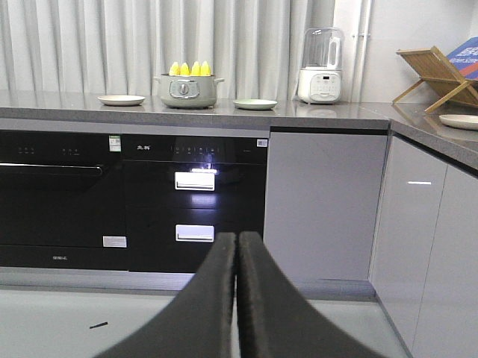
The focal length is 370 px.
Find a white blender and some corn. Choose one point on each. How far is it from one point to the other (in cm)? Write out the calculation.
White blender: at (321, 67), depth ≈ 183.7 cm
Corn: at (185, 70), depth ≈ 165.8 cm
Gap in the image plane ≈ 64.8 cm
Depth gap = 183.7 - 165.8 = 17.9 cm
Straight-line distance = √(gap in the image plane² + depth gap²) = √(64.8² + 17.9²) = 67.2 cm
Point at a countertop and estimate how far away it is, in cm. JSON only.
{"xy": [224, 112], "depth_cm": 149.9}
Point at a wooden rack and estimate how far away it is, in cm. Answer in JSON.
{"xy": [437, 74], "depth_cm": 170.5}
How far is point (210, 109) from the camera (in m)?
1.577
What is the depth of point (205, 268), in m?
0.094
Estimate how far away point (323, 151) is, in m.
1.471
